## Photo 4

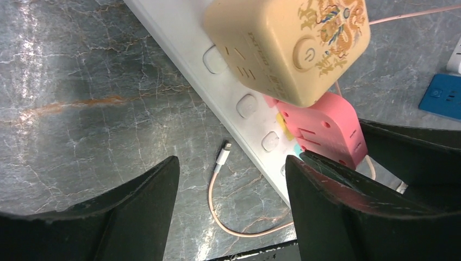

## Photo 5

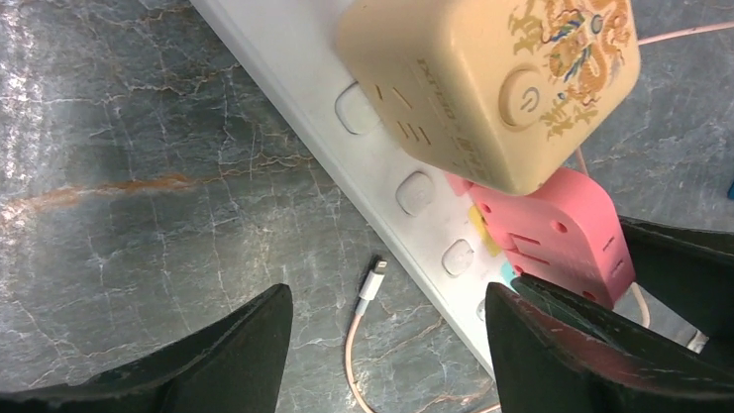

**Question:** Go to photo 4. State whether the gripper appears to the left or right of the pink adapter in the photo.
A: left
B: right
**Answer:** A

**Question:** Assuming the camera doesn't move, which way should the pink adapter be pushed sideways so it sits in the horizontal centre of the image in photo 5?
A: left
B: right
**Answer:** A

